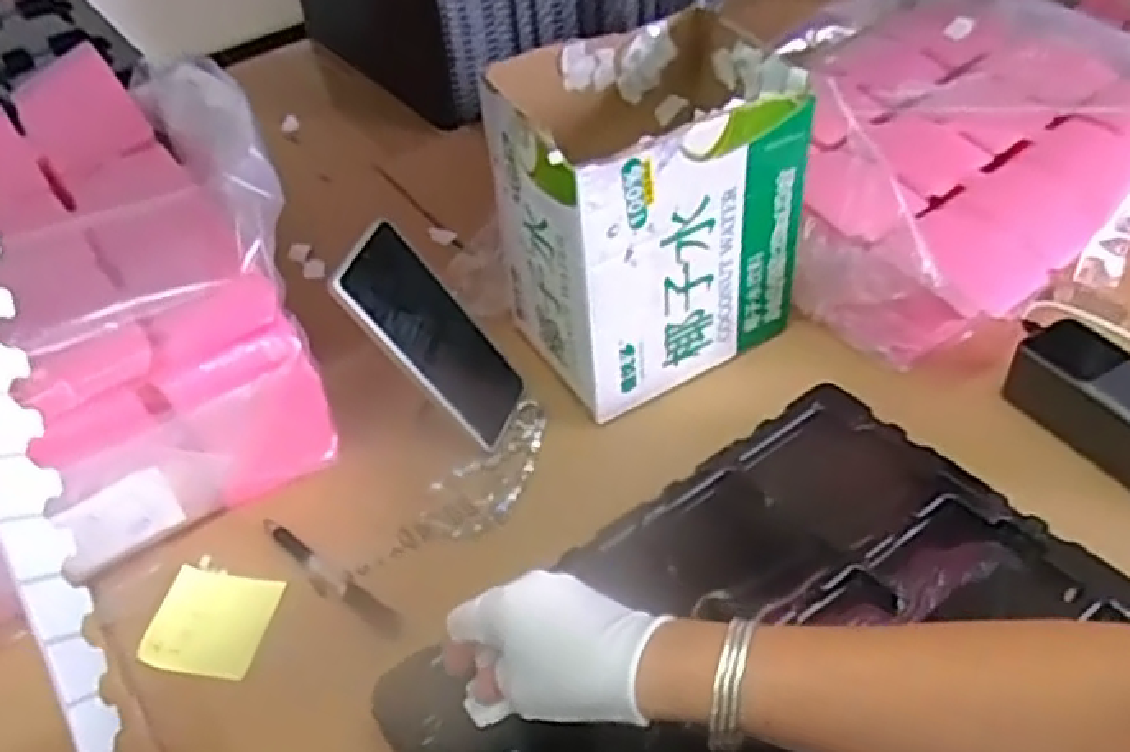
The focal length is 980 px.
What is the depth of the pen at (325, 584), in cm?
64.2
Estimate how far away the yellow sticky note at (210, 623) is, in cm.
63.1
